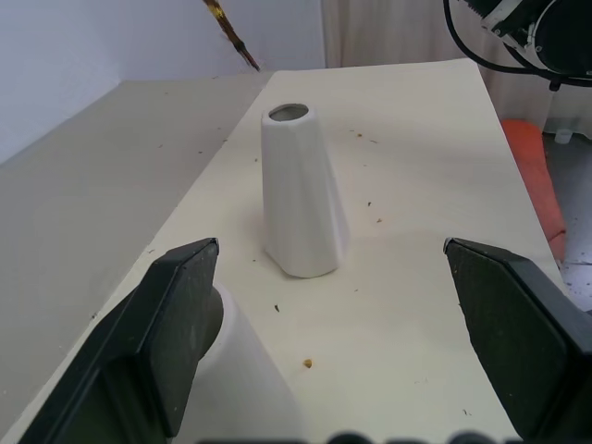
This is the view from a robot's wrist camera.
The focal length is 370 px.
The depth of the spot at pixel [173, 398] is 7.0 cm.
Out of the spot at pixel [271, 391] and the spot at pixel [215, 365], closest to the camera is the spot at pixel [215, 365].
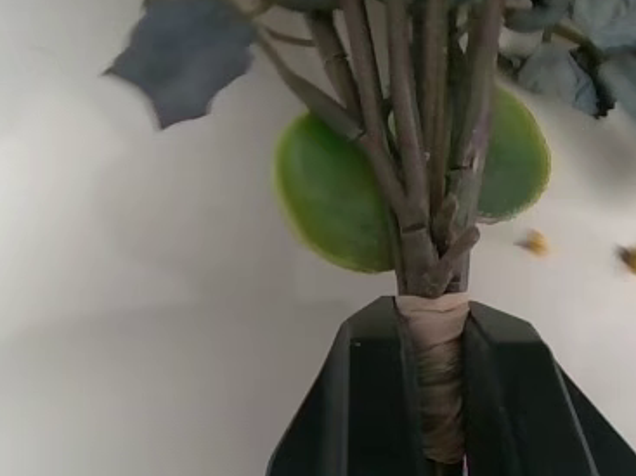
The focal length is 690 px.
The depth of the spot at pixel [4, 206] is 13.0 cm.
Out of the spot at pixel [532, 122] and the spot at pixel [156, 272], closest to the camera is the spot at pixel [532, 122].
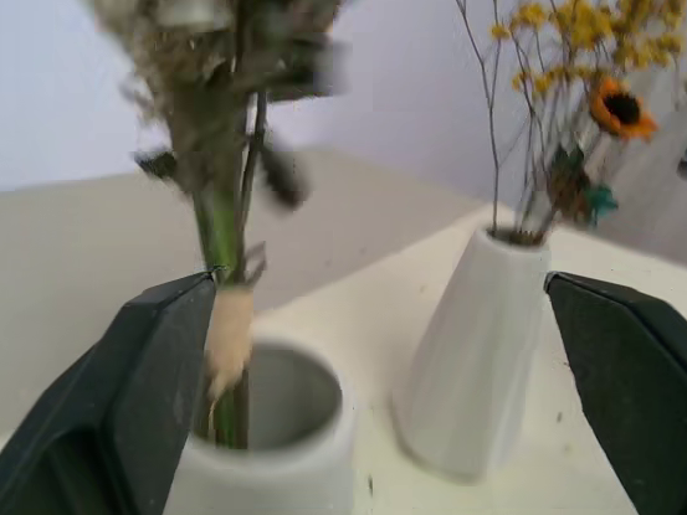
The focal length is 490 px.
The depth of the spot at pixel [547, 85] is 22.5 cm.
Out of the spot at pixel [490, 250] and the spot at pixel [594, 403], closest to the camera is the spot at pixel [594, 403].
